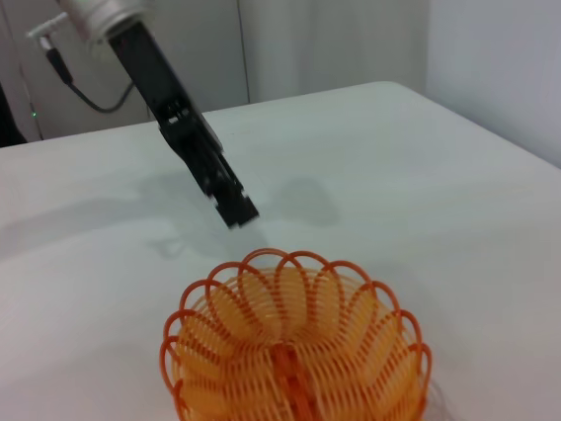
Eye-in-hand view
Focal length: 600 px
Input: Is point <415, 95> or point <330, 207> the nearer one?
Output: Point <330, 207>
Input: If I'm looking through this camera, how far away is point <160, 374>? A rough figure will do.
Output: 391 mm
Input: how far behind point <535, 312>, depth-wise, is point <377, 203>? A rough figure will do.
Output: 145 mm
